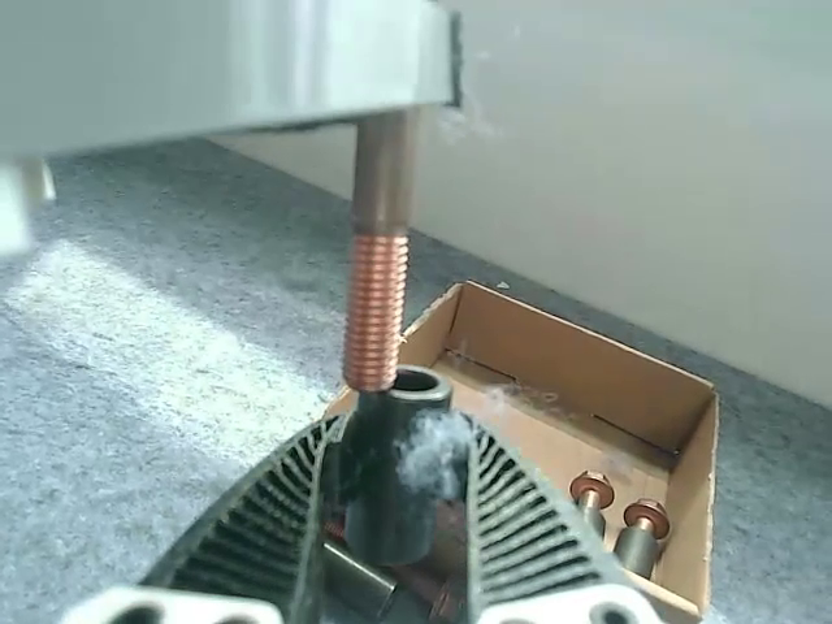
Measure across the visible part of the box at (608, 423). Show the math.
True size: about 18.2 cm
Endpoints: (465, 283), (712, 525)
Apparent size = sqrt((712 - 465)^2 + (525 - 283)^2) = 346 px
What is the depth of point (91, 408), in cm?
28.0
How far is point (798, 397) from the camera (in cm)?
42.4
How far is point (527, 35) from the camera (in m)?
0.42
